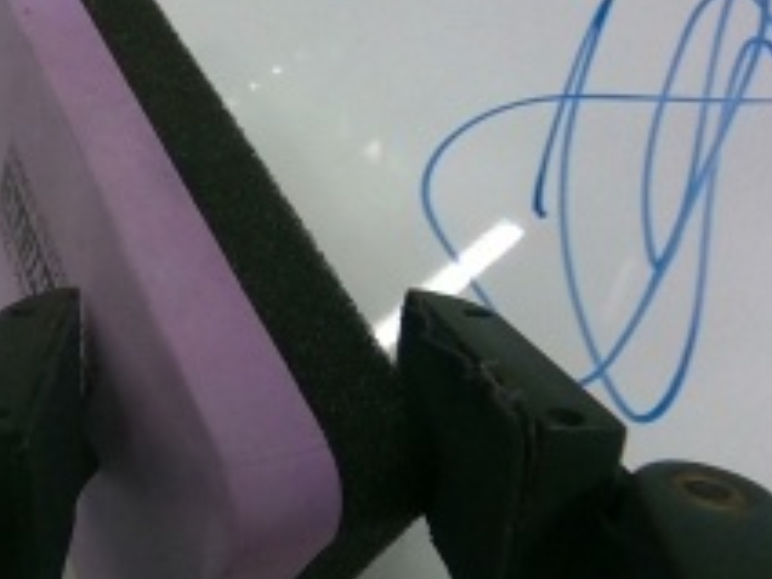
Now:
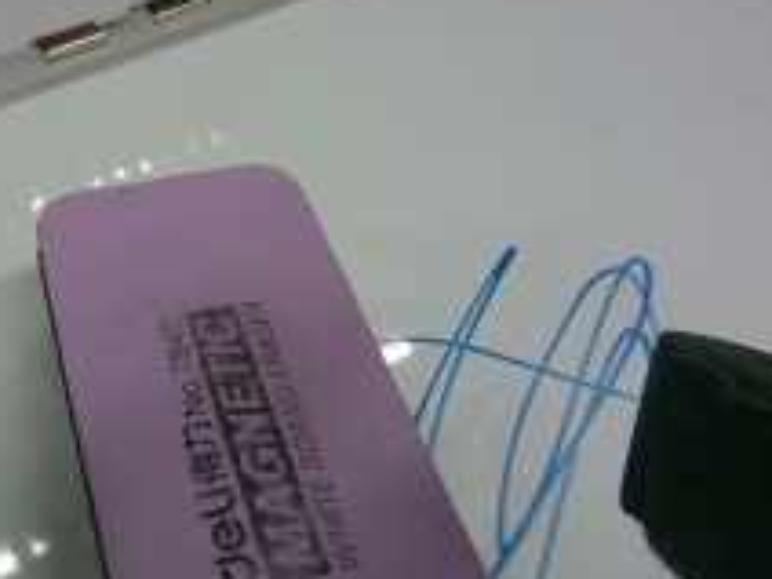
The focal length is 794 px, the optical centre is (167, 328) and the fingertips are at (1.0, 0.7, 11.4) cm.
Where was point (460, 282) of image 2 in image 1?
[560, 40]
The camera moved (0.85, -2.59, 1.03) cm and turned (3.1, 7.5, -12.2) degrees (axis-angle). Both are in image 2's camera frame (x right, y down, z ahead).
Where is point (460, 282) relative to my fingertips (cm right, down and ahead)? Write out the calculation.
In image 1: (560, 40)
Lens distortion: small
Corrected for the turn = (560, 40) rotated by (-3.1, -7.5, 12.2) degrees = (477, 174)
Shift in y = 174 - 282 = -108 px
Pixels from centre = 174 - 328 = -154 px
Depth = (focal length × move down - pixels from centre × move ahead) / shift = (794 × (-2.59) - (-154) × 1.03) / (-108) = (-2056.46 - (-158.62)) / (-108) = -1897.84 / (-108) = 17.6 cm
Right of the camera = (x - centre x) × depth / focal length = (460 - 167) × 17.6 / 794 = 6.5 cm
Down from the camera = (y - centre y) × depth / focal length = (282 - 328) × 17.6 / 794 = -1.0 cm
Offset = (right, down, depth) - fingertips = (6.5, -1.0, 17.6) - (1.0, 0.7, 11.4) = (5.5, -1.7, 6.2) cm
Would closing now pinch that exact spot? no
